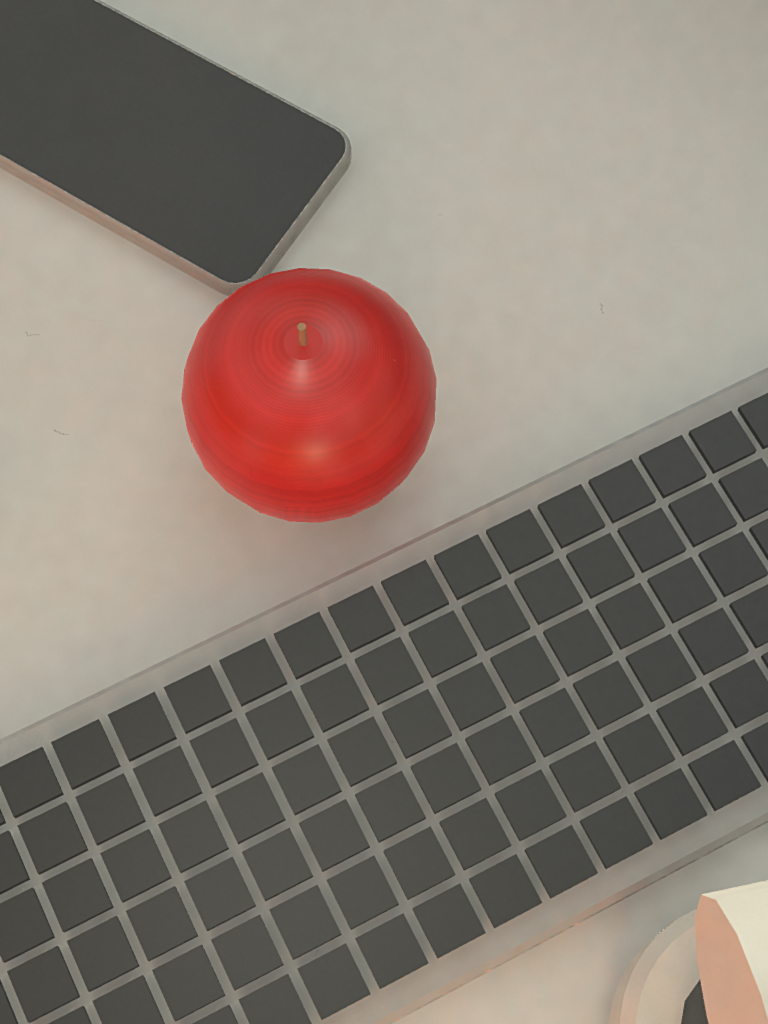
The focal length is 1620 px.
depth of the surface at (554,45) relative to the surface at (143,803), how much more
0.114 meters
What's the camera's distance to the surface at (586,287)?
0.571 meters
Which is the more distant of the surface at (467,335) and the surface at (557,800)?
the surface at (467,335)
Give me the range from the camera to the surface at (167,886).
0.484 meters
0.3 meters — is the surface at (286,652) closer than that to the camera?
no
What distance separates the surface at (586,287) from the surface at (467,335)?
0.046 meters
The surface at (286,652) is how far from the surface at (554,45)?
0.259 meters
